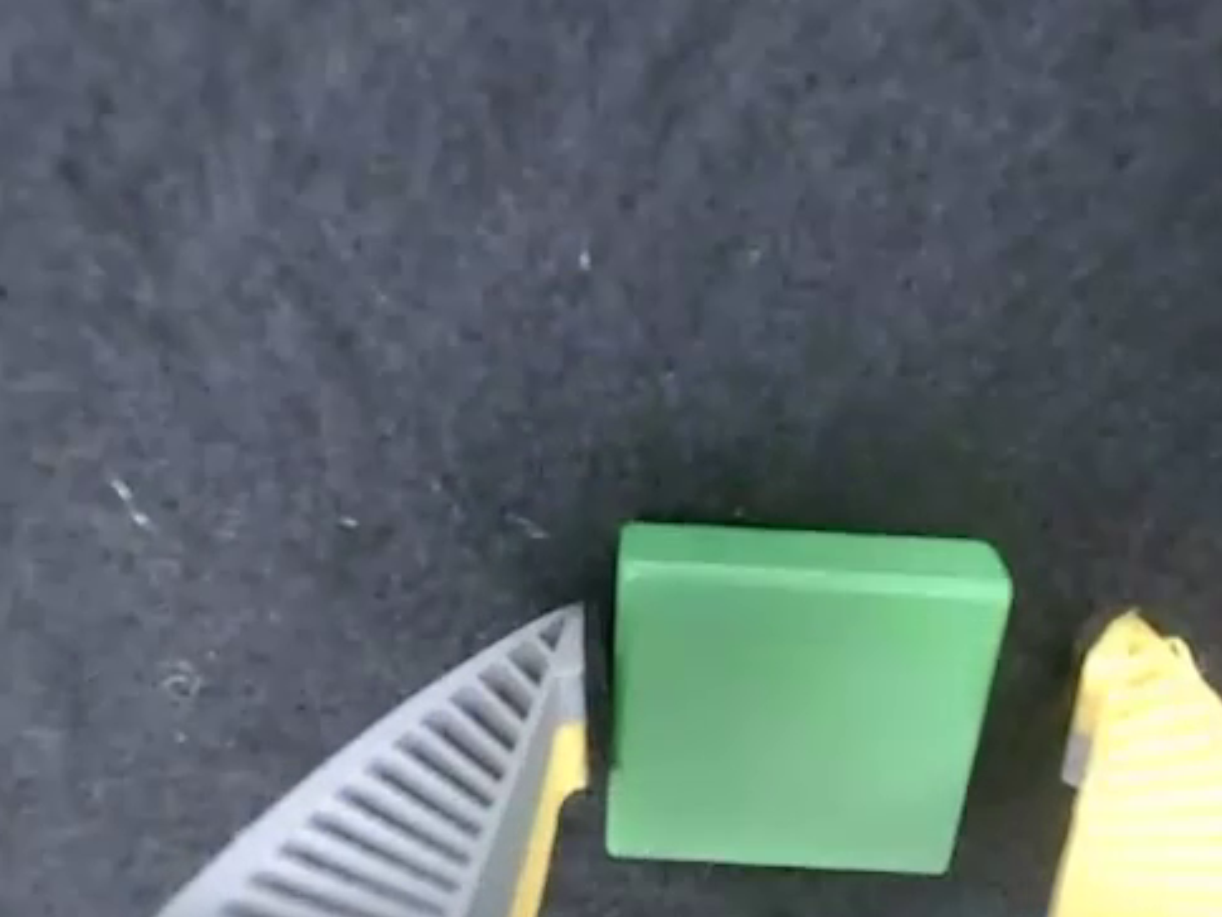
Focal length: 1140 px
The width across the green square works out to 3.7 cm.
